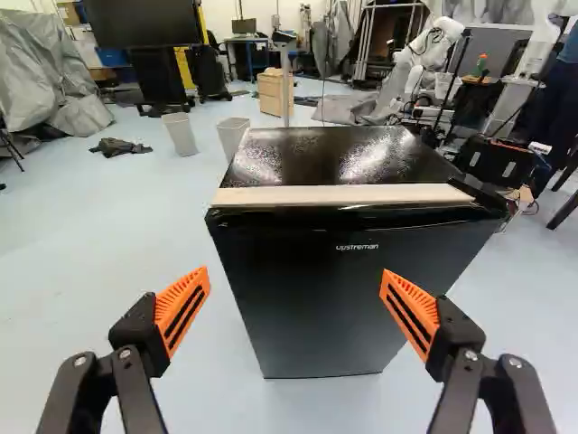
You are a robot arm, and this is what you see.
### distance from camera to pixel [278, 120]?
Approximately 345.4 cm.

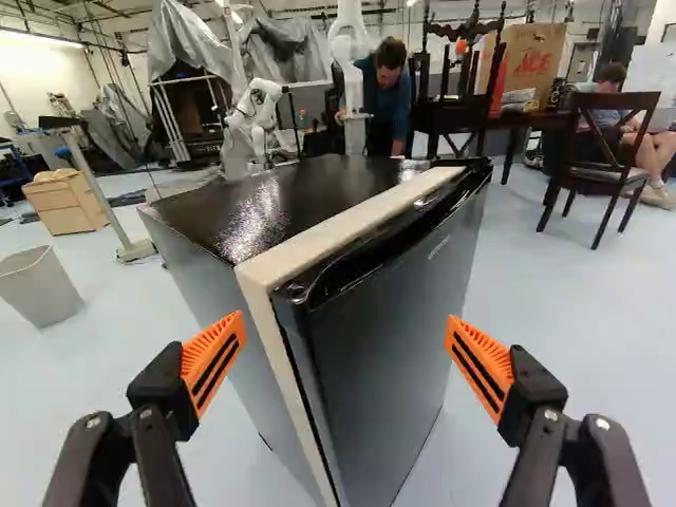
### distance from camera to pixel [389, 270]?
Approximately 26.1 cm.

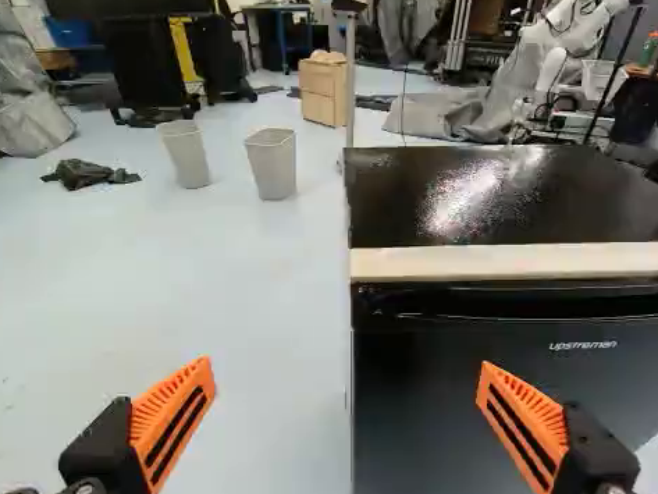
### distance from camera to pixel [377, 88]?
Approximately 544.4 cm.

